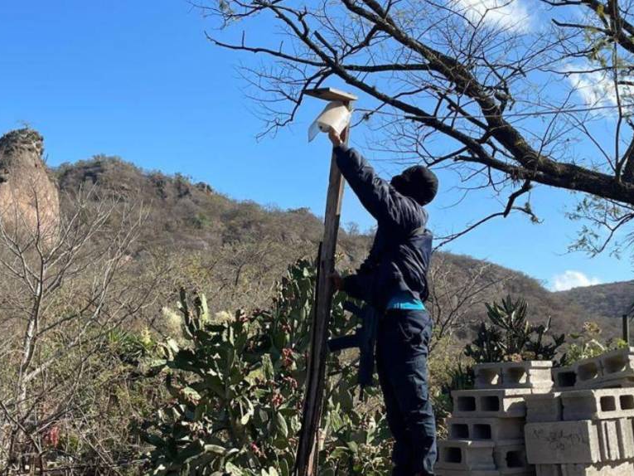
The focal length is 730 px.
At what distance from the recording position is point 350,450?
17.0 ft

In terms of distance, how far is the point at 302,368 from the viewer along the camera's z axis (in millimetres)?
5113

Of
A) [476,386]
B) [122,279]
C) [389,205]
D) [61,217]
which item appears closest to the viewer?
[389,205]

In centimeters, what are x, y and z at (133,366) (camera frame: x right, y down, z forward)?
(-211, 147, 835)

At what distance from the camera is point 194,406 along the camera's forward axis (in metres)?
5.20

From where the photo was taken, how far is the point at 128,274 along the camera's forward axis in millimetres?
14507

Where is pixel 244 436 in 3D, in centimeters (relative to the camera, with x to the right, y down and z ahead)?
(-49, 135, 495)

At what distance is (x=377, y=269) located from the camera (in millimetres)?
3870

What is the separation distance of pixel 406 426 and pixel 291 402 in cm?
138

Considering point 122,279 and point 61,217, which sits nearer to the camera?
point 61,217

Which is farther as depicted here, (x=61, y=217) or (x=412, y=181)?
(x=61, y=217)

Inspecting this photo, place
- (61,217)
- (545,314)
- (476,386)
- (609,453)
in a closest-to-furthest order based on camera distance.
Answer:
(609,453) → (476,386) → (61,217) → (545,314)

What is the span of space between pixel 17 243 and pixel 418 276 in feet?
17.2

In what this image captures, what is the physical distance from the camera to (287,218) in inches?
1790

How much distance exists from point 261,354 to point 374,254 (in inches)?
64.5

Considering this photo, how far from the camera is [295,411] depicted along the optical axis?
4.89 m

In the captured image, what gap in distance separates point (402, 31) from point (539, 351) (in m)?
5.00

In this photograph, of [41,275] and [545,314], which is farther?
[545,314]

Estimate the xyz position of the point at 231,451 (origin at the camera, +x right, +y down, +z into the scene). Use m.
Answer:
(-0.56, 1.40, 4.77)

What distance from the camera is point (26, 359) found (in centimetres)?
633

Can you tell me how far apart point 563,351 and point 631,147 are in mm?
3271

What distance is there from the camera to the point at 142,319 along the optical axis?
38.0 feet

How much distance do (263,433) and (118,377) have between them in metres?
3.14
